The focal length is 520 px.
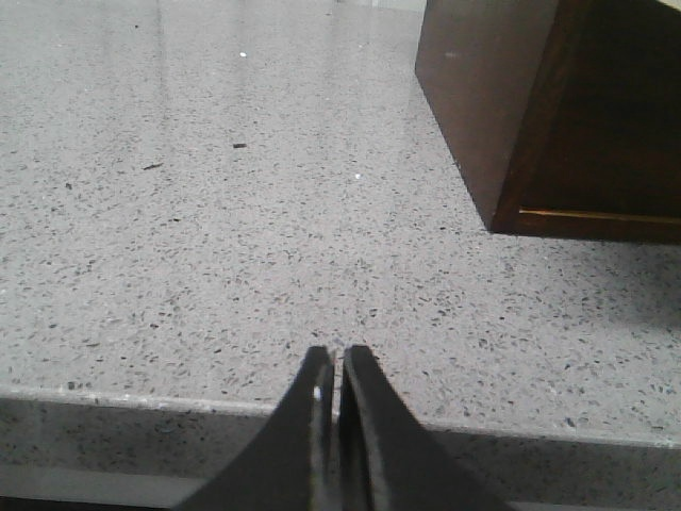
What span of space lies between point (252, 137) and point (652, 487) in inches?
10.08

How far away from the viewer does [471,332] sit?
19.7cm

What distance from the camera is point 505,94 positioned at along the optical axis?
0.247m

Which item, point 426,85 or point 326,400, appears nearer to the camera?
point 326,400

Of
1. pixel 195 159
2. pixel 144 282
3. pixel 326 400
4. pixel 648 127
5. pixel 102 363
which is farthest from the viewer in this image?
pixel 195 159

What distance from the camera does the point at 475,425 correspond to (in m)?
0.165

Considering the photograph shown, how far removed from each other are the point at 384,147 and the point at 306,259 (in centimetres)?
12.9

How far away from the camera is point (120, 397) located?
0.528ft

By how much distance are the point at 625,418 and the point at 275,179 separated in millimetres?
189

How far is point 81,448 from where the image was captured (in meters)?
0.168

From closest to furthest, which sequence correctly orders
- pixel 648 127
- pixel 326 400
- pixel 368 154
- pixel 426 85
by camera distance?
pixel 326 400, pixel 648 127, pixel 368 154, pixel 426 85

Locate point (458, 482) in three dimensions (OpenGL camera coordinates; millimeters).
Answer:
(15, -32, -67)

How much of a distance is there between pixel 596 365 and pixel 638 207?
10.2 centimetres

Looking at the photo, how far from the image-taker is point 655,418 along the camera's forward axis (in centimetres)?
17.3

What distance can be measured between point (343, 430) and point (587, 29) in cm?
18.4

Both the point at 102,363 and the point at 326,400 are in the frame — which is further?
the point at 102,363

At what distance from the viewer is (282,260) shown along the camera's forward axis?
223mm

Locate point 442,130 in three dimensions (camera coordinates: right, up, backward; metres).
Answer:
(0.068, 0.070, -0.356)

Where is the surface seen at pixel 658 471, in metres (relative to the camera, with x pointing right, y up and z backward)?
(0.101, -0.076, -0.169)

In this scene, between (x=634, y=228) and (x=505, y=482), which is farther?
(x=634, y=228)

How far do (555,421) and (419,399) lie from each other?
0.142ft

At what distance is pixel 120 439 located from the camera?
0.165 m

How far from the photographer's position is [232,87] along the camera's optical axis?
0.389 metres
